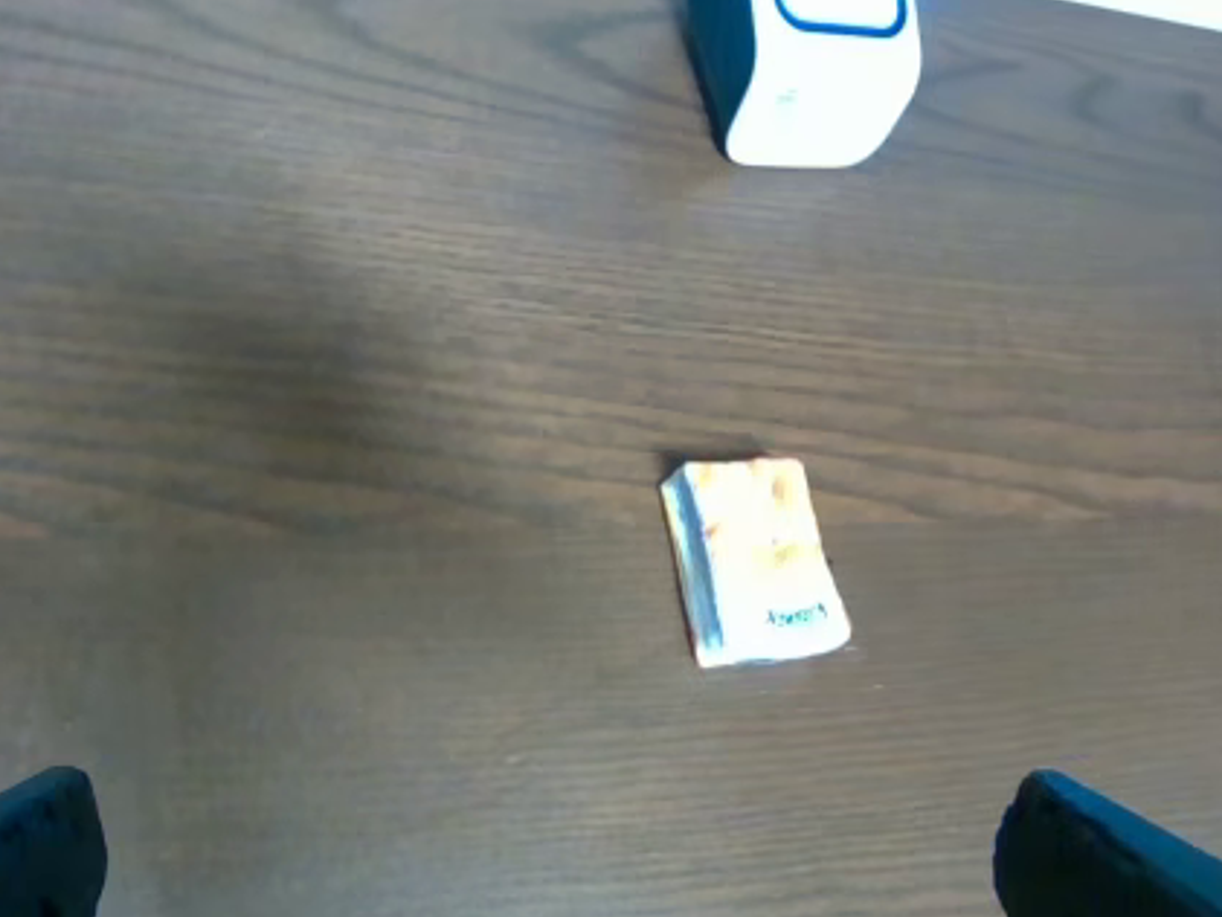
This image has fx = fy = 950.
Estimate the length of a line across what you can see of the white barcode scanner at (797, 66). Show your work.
True size ≈ 10.5 cm
Edges: (695, 66), (918, 66)
Size in pixels = 918 − 695 = 223 px
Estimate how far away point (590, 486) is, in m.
0.368
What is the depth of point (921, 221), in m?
0.478
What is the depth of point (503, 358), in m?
0.378
